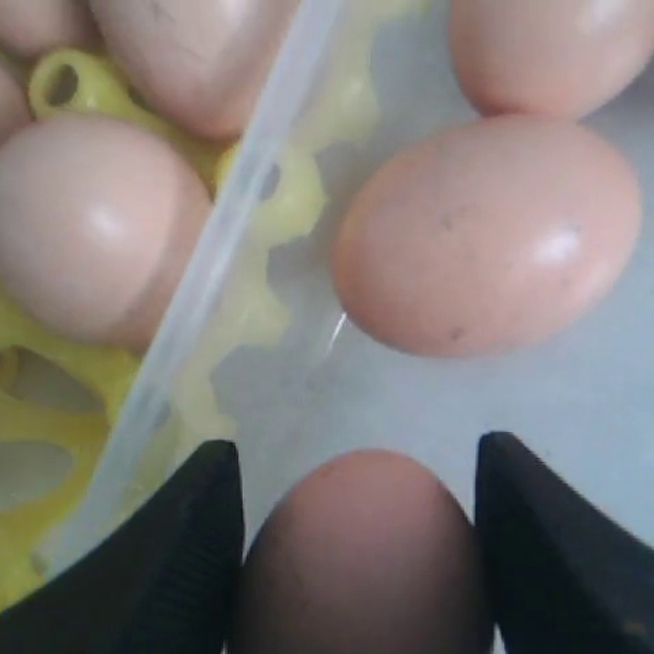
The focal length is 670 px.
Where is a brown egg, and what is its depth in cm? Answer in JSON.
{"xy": [94, 210], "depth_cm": 10.9}
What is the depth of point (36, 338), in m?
0.14
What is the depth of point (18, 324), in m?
0.13
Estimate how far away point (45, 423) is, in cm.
15.1
